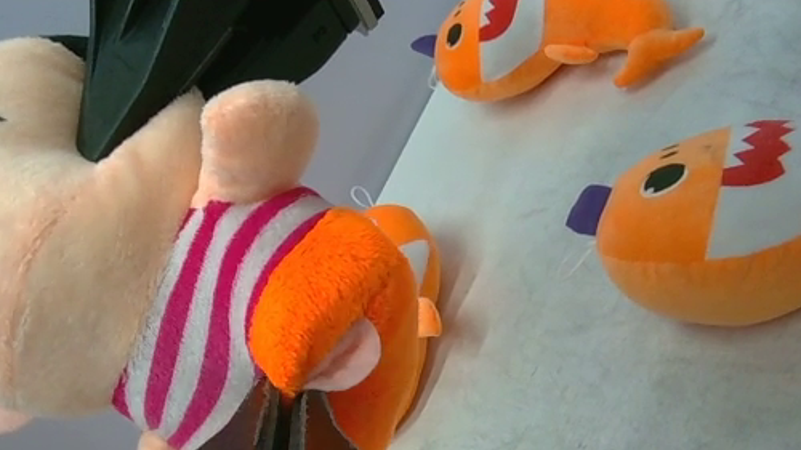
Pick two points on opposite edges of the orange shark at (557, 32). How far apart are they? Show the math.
Actual size ~ 23.8 cm
Opposite edges: (414, 47), (672, 21)
Apparent size = sqrt((672 - 414)**2 + (47 - 21)**2) = 259 px
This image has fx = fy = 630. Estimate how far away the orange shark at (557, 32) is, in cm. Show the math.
Depth = focal length * actual size / apparent size = 630 * 23.8 / 259 = 57.9 cm
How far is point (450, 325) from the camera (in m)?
0.541
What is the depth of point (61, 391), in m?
0.160
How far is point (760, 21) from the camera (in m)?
0.428
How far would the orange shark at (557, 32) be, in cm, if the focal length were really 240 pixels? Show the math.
Depth = focal length * actual size / apparent size = 240 * 23.8 / 259 = 22.1 cm
